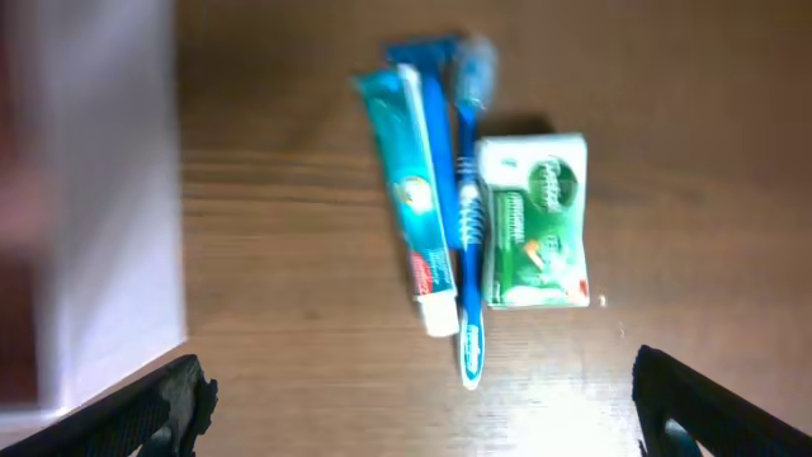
Input: If the picture loses rows of pixels from its top, does the green packet at (530,165) outlast the toothpaste tube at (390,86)?
1: no 2: yes
Output: 2
Input: To bring the green packet at (530,165) toward the toothpaste tube, should the gripper drag it leftward in the image?
1: yes 2: no
Output: 1
Input: If someone behind the camera can't find the green packet at (530,165), should I say check to the right or left of the toothpaste tube?
1: right 2: left
Output: 1
Input: If the photo were read like a map with north at the top, which of the toothpaste tube or the green packet at (530,165) would be further north?
1: the toothpaste tube 2: the green packet
Output: 1
